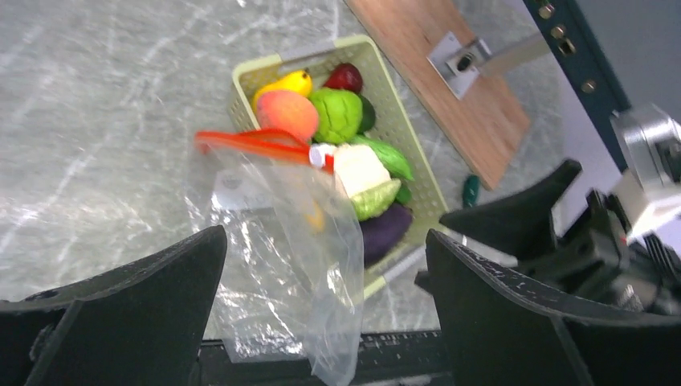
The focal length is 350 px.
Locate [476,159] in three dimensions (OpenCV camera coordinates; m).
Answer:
(0.256, -0.066, 0.646)

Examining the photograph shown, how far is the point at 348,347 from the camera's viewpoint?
32.6 cm

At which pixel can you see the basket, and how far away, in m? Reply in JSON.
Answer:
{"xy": [417, 162], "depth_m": 0.489}

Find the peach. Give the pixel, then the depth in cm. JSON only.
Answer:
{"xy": [287, 114], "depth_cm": 34.9}

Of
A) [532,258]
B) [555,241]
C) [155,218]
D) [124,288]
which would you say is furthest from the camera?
[155,218]

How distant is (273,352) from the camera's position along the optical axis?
423 mm

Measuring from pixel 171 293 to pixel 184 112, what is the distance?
14.22 inches

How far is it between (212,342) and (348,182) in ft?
0.79

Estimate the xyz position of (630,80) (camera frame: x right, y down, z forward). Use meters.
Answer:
(0.295, -0.117, 0.347)

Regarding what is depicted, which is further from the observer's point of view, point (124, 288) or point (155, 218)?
point (155, 218)

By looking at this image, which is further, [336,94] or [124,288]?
[336,94]

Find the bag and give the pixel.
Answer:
(280, 233)

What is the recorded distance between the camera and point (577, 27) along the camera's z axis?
0.33 metres

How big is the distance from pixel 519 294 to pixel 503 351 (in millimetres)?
14

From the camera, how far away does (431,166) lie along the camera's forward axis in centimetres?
60.1

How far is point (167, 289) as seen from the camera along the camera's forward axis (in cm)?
9.9

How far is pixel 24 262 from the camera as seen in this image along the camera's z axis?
12.69 inches

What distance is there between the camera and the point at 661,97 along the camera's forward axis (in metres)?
0.37

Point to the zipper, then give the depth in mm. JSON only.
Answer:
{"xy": [257, 143], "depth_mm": 271}

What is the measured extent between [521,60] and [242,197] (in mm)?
476

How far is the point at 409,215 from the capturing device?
1.618 feet
